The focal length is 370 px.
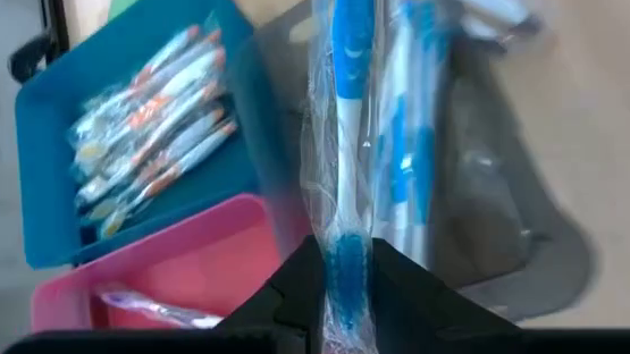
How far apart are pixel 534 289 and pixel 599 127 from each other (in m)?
0.103

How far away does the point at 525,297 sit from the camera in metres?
0.219

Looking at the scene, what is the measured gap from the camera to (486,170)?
238 mm

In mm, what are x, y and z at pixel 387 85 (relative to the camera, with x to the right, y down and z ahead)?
(42, -53, 218)

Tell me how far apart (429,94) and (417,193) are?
0.058 m

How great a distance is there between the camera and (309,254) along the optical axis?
91 mm

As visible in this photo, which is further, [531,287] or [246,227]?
[246,227]

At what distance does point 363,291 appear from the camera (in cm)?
8.8

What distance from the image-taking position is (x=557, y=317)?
0.211 metres

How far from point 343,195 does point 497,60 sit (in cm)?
20.2

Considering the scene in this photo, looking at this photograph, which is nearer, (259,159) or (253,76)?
(259,159)

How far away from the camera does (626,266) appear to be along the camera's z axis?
0.202 metres

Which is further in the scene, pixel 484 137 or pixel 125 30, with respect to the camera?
pixel 125 30

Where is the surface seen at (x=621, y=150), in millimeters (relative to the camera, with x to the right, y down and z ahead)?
(175, -15, 210)

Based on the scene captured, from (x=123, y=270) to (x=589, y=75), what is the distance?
38.1 centimetres

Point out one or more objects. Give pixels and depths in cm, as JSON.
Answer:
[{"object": "wrapped blue brush", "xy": [342, 117], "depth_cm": 9.9}]

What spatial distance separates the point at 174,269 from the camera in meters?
0.331

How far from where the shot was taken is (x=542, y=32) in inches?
9.27
